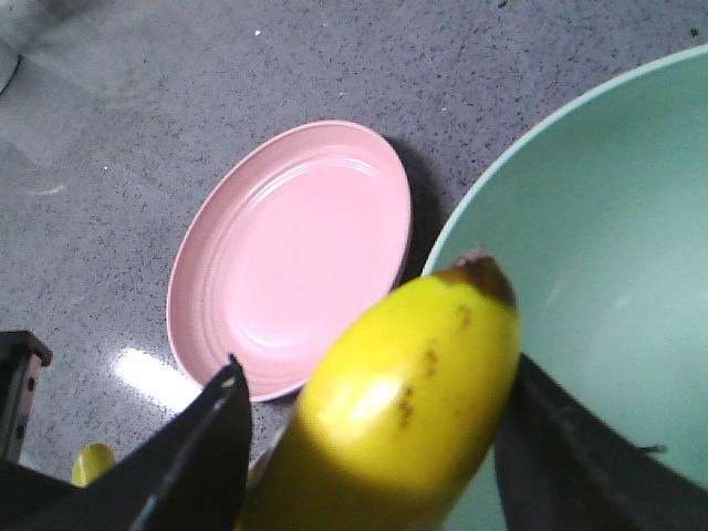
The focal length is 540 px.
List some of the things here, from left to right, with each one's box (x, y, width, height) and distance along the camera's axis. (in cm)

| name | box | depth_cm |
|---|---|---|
| pink plate | [167, 121, 245, 279] | 37.6 |
| light green bowl | [426, 46, 282, 485] | 22.1 |

